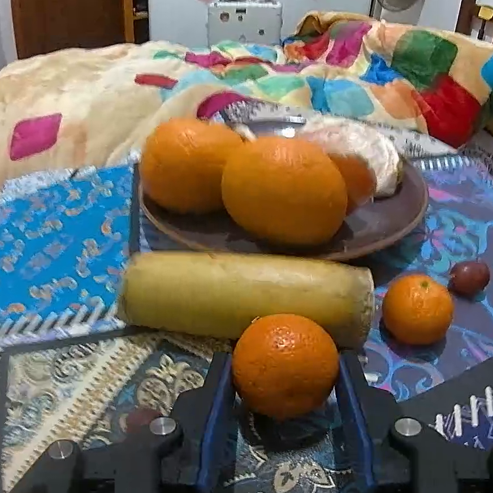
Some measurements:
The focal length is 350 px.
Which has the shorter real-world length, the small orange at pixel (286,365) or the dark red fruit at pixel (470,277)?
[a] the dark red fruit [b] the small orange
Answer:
a
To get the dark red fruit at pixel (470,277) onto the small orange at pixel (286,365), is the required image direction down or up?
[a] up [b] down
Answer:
b
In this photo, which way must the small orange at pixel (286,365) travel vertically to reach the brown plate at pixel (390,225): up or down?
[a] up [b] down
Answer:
a
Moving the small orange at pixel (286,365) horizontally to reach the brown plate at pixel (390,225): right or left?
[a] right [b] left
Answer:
a
